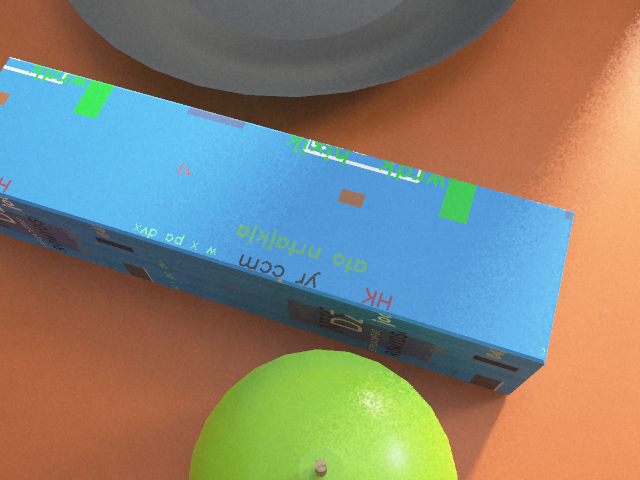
1. What distance is point 265,113 from the camera at?
10.1 in
2. Nearer to camera: point 364,53, or the box at 282,226?
The box at 282,226
3. How far away does point 617,178 sit from the point where this was shot?
9.5 in
4. Could you tell me how far apart the box at 282,226 and point 427,313 really are?
1.9 in
5. Give me the depth of point 427,313.
7.1 in
6. Depth of point 147,33 from the viewer?
9.9 in
7. Is the separation between point 257,174 and the camera under 18 in? Yes or no?
Yes
